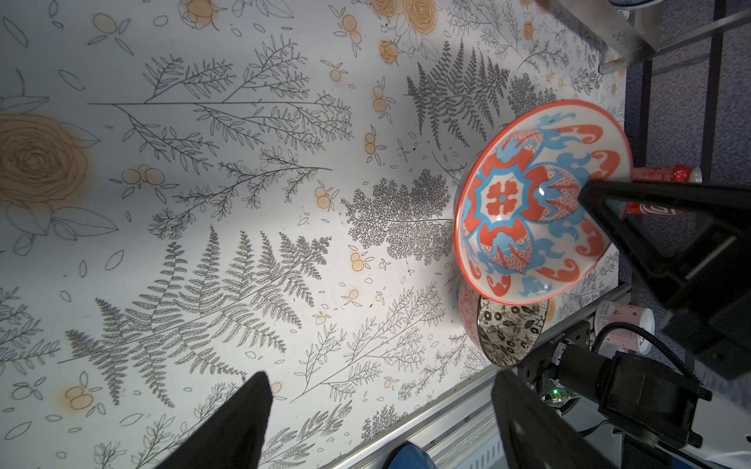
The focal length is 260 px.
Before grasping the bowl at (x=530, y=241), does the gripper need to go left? Nope.
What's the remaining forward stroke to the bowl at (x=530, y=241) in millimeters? 110 mm in the pointing direction.
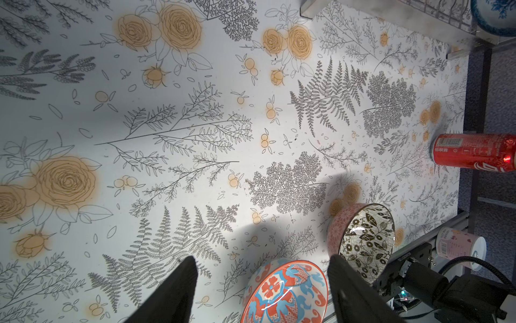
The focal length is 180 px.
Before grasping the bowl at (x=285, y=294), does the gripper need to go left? Nope.
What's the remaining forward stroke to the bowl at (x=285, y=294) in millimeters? 90 mm in the pointing direction.
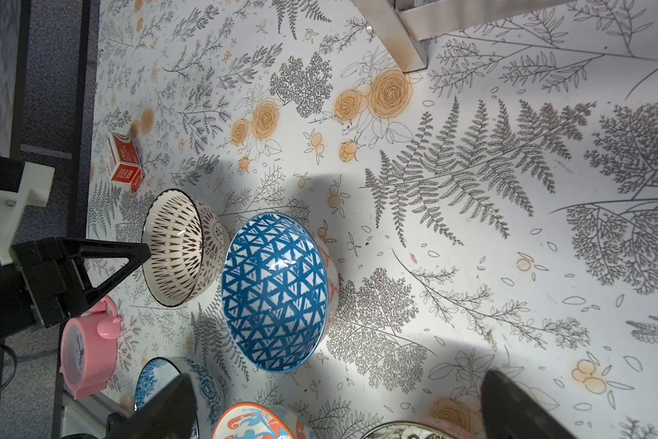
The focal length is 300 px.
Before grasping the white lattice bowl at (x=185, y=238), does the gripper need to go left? Yep.
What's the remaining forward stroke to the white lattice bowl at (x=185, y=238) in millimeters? 251 mm in the pointing direction.
